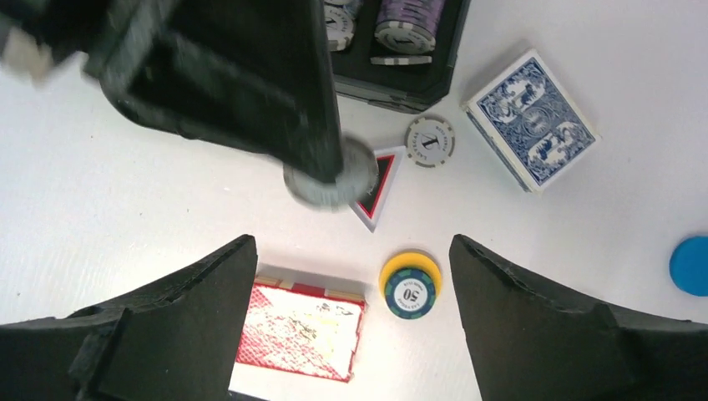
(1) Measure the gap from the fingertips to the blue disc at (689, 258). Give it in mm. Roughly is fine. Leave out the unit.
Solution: 316
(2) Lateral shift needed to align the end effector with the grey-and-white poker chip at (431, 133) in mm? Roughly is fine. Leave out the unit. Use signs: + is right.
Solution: 60
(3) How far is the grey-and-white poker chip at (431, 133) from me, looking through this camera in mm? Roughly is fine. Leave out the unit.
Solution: 283
